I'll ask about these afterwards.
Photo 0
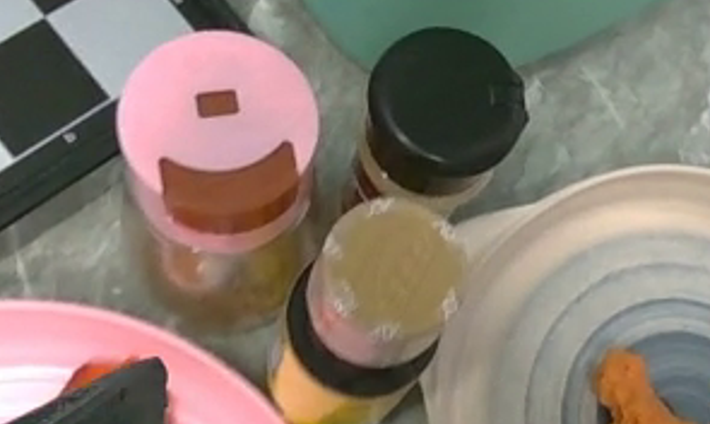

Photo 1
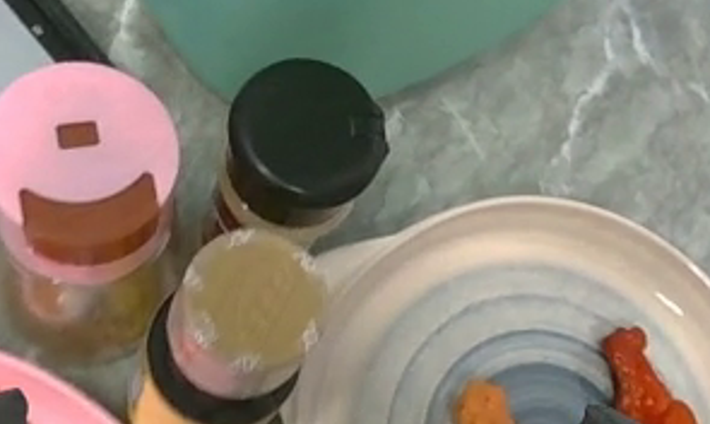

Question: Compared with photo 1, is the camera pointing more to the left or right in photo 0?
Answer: left

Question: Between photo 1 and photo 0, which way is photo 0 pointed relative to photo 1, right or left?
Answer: left

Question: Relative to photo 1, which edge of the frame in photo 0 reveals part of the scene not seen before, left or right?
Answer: left

